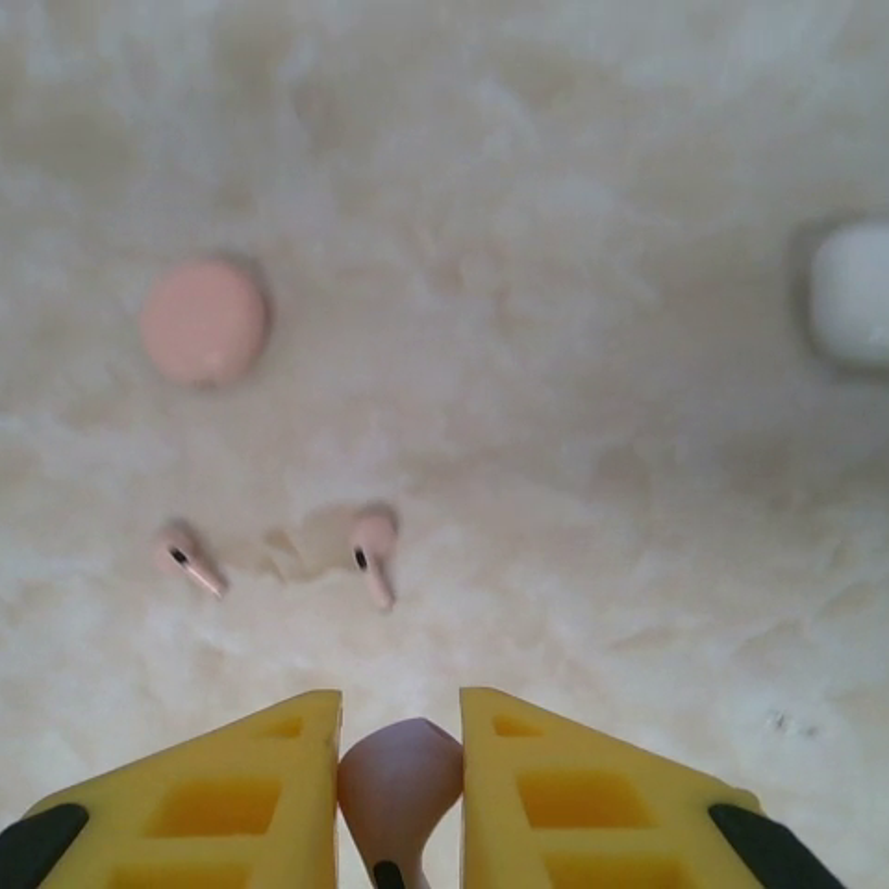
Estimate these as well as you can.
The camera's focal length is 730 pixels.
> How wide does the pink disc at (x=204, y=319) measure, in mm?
48 mm
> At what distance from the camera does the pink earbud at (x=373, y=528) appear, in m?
0.26 m
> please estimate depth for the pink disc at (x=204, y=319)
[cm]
27 cm
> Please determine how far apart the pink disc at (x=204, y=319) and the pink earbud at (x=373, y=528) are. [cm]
10 cm
